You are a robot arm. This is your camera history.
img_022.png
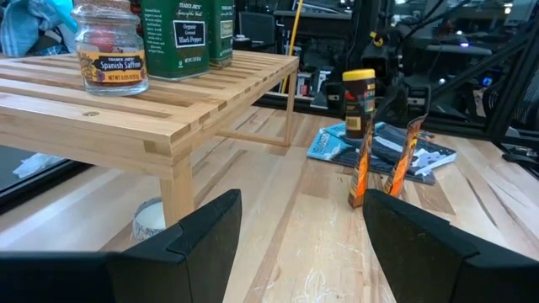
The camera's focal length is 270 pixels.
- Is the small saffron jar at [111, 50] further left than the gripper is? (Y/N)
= Y.
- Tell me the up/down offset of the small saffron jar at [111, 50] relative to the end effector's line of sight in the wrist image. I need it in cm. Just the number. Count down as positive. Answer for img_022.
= -5.9
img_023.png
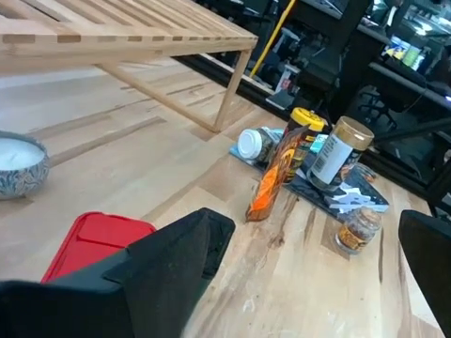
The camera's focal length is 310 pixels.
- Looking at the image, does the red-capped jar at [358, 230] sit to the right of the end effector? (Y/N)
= Y.
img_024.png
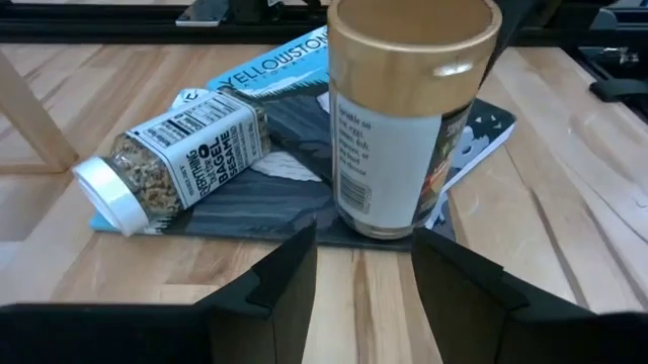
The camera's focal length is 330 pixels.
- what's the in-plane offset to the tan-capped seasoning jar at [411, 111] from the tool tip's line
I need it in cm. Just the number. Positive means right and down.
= (2.1, -4.0)
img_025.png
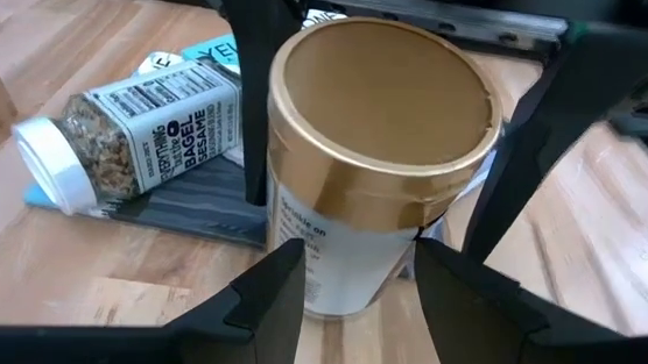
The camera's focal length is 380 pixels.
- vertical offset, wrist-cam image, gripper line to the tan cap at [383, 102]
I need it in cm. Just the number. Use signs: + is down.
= -4.0
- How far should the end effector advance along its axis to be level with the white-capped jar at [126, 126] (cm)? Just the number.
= 7.1
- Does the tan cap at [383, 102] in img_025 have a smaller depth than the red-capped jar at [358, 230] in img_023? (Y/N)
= Y.
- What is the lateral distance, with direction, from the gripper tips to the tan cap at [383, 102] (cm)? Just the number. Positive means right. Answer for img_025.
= 1.1
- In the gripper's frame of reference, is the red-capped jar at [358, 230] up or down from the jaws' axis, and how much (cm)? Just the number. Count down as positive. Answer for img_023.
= 14.9
